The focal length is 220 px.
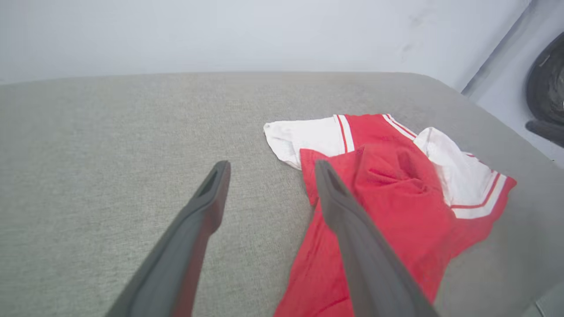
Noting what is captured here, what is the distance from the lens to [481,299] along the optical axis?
0.201m

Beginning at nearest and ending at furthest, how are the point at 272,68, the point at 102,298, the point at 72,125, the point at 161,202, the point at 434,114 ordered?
the point at 102,298
the point at 161,202
the point at 72,125
the point at 434,114
the point at 272,68

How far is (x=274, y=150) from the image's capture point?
0.921 ft

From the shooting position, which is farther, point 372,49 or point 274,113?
point 372,49

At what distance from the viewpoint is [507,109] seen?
0.884 m

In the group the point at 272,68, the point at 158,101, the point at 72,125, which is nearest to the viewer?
the point at 72,125

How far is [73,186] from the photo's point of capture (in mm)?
214

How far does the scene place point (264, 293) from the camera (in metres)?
0.186

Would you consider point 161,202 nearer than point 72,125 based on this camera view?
Yes

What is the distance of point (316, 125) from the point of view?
331 mm

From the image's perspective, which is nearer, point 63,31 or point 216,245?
point 216,245

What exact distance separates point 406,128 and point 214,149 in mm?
308

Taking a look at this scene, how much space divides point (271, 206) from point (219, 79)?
11.05 inches

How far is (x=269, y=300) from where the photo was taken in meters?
0.184

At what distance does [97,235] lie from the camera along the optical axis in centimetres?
18.8

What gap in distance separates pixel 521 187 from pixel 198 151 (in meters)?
0.491

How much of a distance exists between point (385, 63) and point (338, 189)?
2.761 ft

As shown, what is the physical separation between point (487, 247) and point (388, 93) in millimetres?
326

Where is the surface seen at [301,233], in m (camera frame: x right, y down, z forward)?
(0.021, 0.083, 0.221)

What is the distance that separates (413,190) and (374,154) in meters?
0.050

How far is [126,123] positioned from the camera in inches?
11.23

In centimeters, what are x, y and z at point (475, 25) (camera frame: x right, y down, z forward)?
(73.2, -47.7, 76.6)

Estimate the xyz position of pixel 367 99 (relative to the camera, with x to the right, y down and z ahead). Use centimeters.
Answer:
(17.2, -10.5, 42.5)
